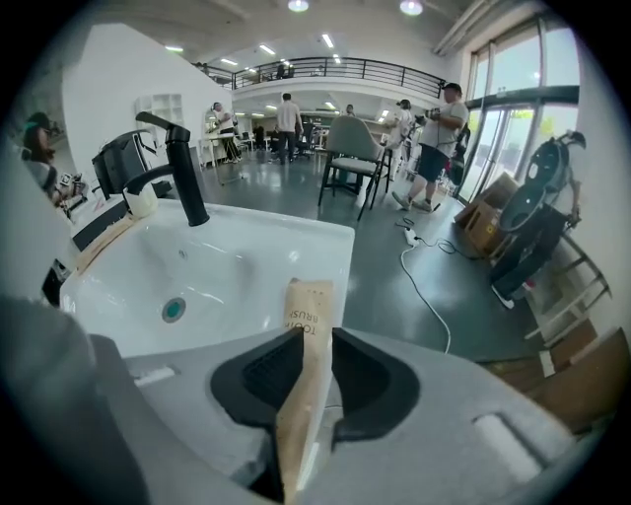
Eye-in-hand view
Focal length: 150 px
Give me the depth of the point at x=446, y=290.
about 0.80 metres
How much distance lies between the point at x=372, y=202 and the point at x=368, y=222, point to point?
about 0.32 metres
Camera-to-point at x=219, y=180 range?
about 2.10 metres
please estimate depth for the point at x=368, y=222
about 1.32 metres
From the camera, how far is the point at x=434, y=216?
about 1.68 metres
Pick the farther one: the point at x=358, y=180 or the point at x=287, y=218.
the point at x=358, y=180
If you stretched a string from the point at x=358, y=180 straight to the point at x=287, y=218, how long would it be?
about 1.77 metres
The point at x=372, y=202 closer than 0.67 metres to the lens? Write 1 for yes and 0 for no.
0
